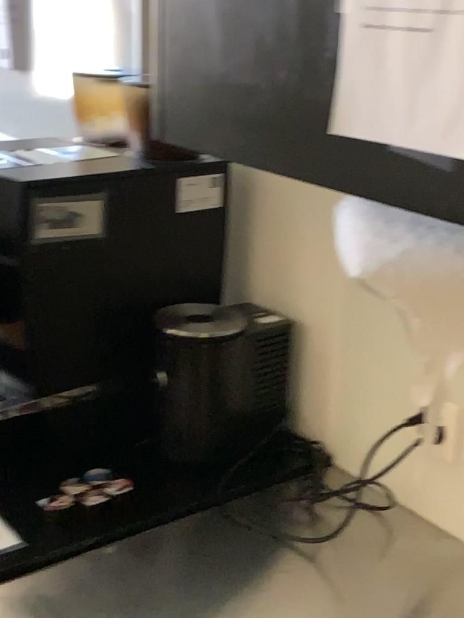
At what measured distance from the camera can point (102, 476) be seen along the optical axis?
1447 millimetres

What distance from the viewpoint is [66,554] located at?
1.28m

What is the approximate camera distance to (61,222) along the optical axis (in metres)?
1.37

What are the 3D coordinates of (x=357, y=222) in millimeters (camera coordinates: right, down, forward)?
(156, -108, 1203)

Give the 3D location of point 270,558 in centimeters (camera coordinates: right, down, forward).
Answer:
(5, 32, 130)

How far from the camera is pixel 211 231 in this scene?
1553 mm

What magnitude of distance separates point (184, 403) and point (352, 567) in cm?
35

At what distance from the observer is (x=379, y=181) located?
86 centimetres

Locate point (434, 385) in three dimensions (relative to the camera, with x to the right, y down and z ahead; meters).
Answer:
(0.28, 0.11, 1.36)

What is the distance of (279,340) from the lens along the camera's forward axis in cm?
151

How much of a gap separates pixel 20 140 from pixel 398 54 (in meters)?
1.69

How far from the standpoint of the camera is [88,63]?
6.54ft

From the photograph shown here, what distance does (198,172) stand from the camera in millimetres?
1513

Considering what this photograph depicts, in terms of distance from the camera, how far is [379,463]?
149cm
